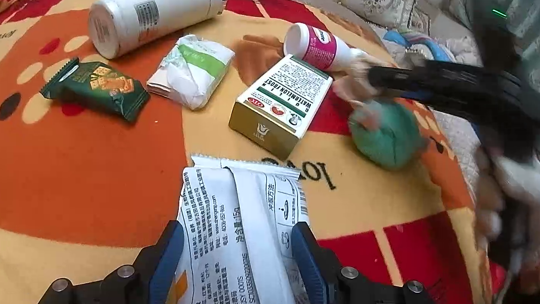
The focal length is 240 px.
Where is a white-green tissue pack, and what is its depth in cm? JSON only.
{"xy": [193, 69], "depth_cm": 16.8}
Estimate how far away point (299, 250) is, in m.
0.10
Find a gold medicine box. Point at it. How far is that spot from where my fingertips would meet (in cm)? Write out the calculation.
Where the fingertips would meet: at (237, 231), depth ~ 13.1 cm
Gold medicine box: at (281, 104), depth ~ 15.8 cm
Ahead = object depth - fingertip depth = 15.8 - 13.1 = 2.7 cm
Right of the fingertips ~ 3.1 cm
Down from the fingertips ~ -8.0 cm
Distance = sqrt(ahead**2 + right**2 + down**2) = sqrt(2.7**2 + 3.1**2 + (-8.0)**2) = 9.0 cm
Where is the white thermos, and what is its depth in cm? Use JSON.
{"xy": [154, 16], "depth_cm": 17.4}
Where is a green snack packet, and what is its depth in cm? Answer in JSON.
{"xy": [97, 89], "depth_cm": 14.0}
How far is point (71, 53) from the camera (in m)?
0.18
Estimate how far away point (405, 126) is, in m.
0.17
